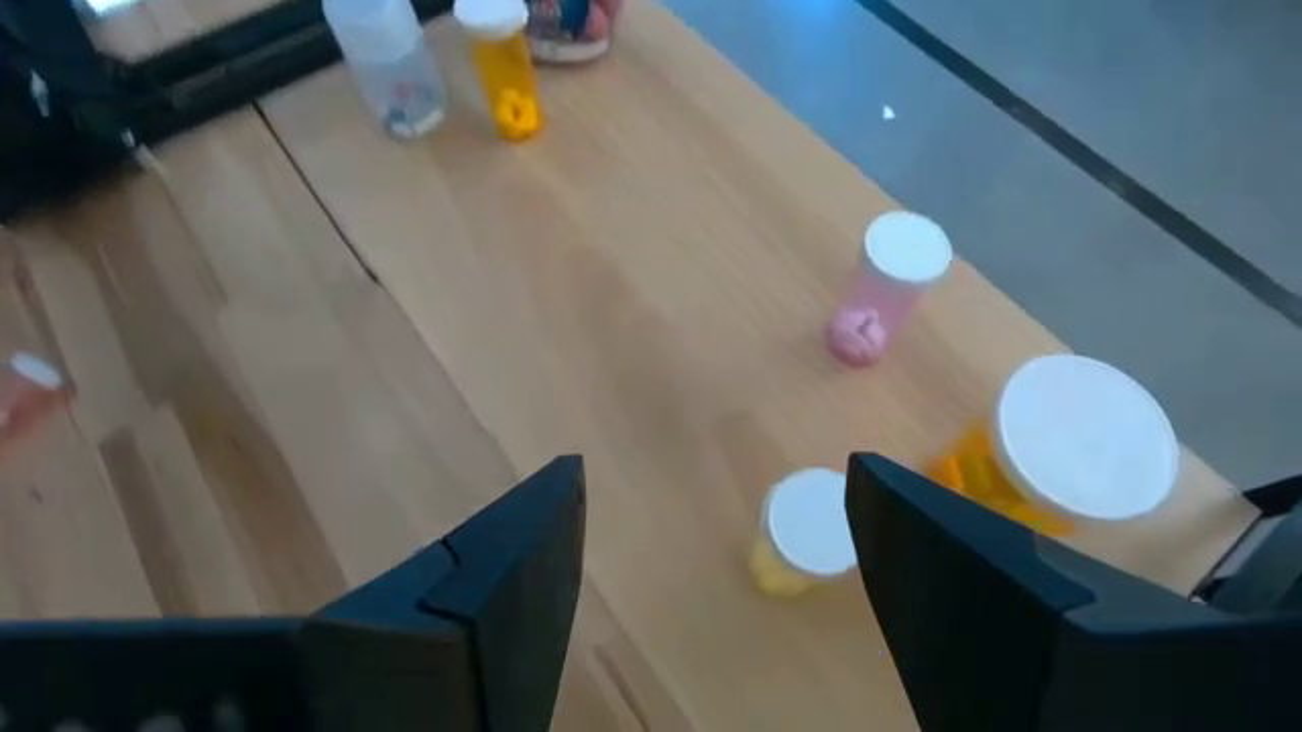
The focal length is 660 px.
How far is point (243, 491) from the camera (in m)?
0.378
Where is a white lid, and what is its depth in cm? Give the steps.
Position in the image: (1087, 448)
Endpoints: (994, 415), (1178, 461)
Apparent size = sqrt((1178 - 994)**2 + (461 - 415)**2) = 190 px
True size ~ 4.6 cm
Depth = focal length * true size / apparent size = 660 * 4.6 / 190 = 16.0 cm
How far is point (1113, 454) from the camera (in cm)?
16.6
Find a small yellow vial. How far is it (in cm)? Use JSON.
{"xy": [495, 57], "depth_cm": 26.3}
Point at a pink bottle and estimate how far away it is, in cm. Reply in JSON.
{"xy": [906, 257], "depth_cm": 19.8}
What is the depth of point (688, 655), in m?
0.206
